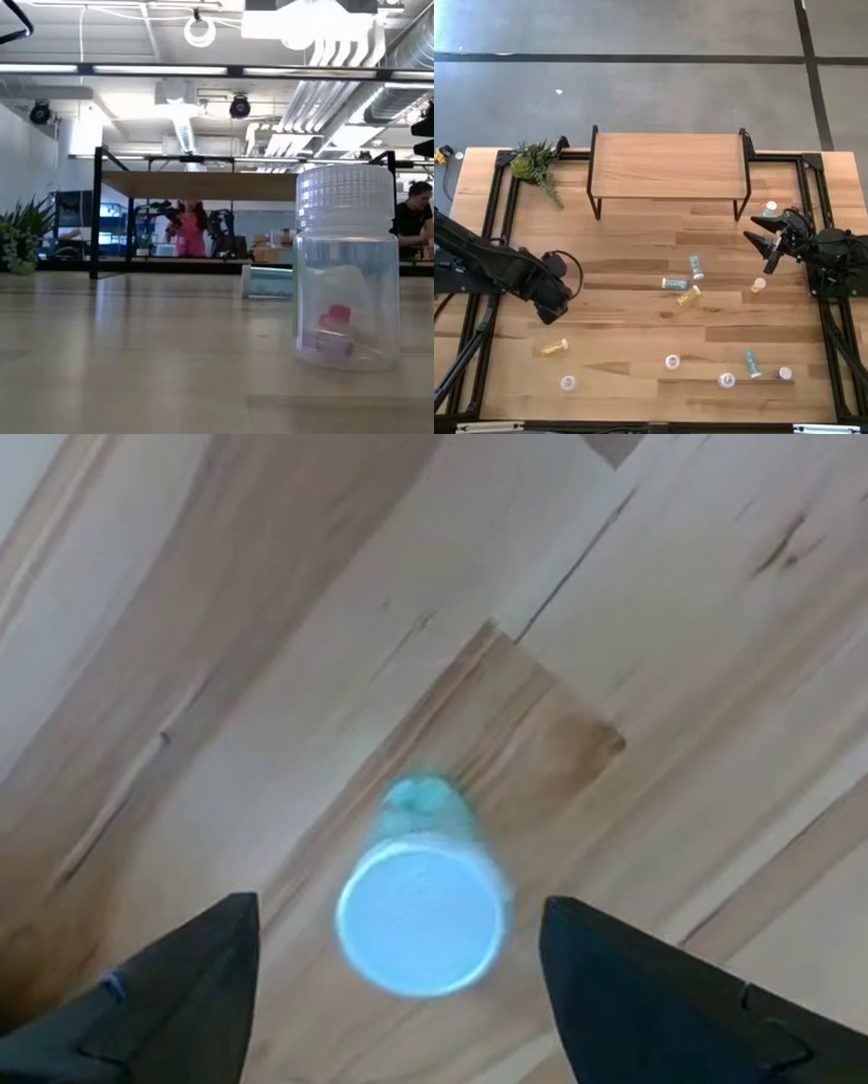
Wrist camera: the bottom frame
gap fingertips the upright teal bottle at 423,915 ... 0.1 inches
